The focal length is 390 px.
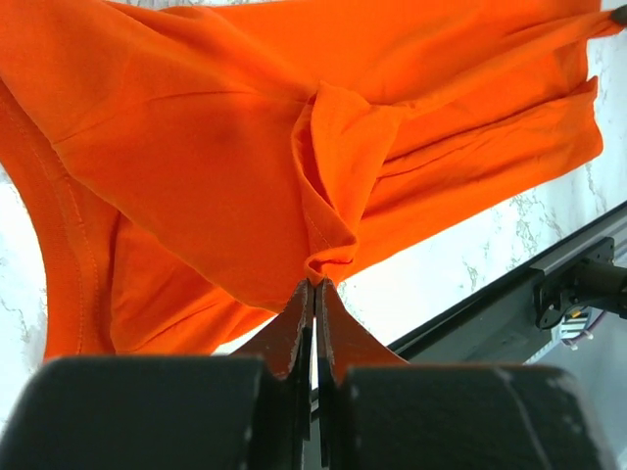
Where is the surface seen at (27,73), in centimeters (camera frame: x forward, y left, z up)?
(19.3, 14.8, 8.3)

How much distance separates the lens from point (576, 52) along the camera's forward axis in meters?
0.456

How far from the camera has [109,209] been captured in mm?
229

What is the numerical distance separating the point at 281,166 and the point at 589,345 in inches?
24.82

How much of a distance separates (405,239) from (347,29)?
184mm

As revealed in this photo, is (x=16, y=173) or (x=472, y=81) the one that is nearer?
(x=16, y=173)

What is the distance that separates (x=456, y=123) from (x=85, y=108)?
31.2 centimetres

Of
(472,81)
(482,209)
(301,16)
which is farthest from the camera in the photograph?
(482,209)

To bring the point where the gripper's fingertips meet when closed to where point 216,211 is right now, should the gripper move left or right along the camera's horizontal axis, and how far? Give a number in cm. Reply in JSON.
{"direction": "left", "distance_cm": 6.1}

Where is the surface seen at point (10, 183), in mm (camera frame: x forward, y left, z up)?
(207, 169, 29)

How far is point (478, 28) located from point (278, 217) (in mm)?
292

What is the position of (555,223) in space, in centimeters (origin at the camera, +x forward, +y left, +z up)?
(50.4, -31.4, 1.7)

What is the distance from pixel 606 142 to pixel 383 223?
42.7 centimetres

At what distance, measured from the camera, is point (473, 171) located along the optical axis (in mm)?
384

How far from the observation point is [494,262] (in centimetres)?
44.7

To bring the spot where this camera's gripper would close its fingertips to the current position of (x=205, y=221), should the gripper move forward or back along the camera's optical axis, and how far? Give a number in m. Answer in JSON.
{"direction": "forward", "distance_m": 0.081}

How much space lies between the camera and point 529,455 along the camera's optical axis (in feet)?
0.095

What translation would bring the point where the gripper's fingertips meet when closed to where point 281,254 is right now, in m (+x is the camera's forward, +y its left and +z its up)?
(0.081, 0.021, 0.008)

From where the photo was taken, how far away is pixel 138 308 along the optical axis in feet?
0.765

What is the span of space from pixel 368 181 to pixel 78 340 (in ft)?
0.660

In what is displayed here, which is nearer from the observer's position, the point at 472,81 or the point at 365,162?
the point at 365,162

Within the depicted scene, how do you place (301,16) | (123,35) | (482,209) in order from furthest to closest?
(482,209) > (301,16) > (123,35)

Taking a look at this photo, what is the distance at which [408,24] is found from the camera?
1.071ft

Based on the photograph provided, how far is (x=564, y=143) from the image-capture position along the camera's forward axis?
0.467 m

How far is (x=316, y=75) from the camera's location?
28.5 centimetres

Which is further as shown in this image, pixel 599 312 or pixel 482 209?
pixel 599 312

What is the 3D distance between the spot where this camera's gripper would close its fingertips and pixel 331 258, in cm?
1.2
